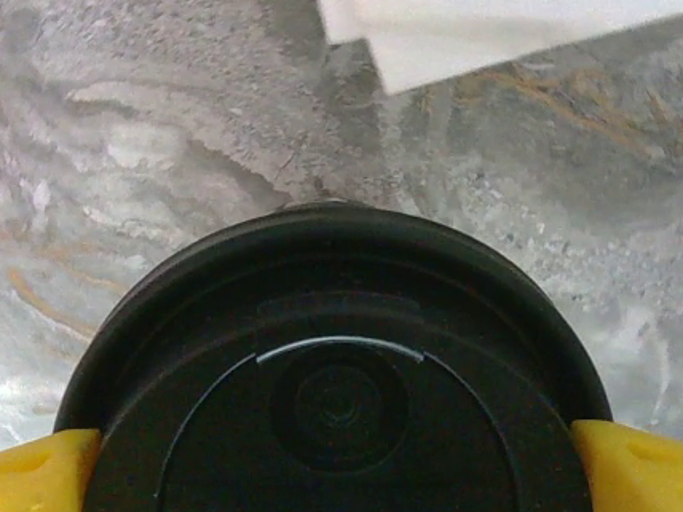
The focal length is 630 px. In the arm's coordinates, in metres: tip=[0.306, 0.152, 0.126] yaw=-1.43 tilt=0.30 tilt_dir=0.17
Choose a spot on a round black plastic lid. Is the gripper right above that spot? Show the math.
Round black plastic lid: at (334, 367)
Spot straight below the gripper: (334, 459)
Offset right in the picture: about 0.000 m
Offset up in the picture: about 0.017 m
Picture right, in the arm's axes = (cos(yaw), sin(yaw)) = (cos(-1.43), sin(-1.43)) = (0.140, -0.990)
Picture up, in the arm's axes = (-sin(yaw), cos(yaw)) = (0.990, 0.140)
Move = offset right * picture right + offset up * picture up = 0.000 * (0.140, -0.990) + 0.017 * (0.990, 0.140) = (0.017, 0.002) m
New position = tip + move = (0.306, 0.152) + (0.017, 0.002) = (0.323, 0.154) m
Distance to move = sqrt(0.017^2 + 0.002^2) = 0.017 m
Lined up (within 0.02 m)? 0.017 < 0.02, so yes
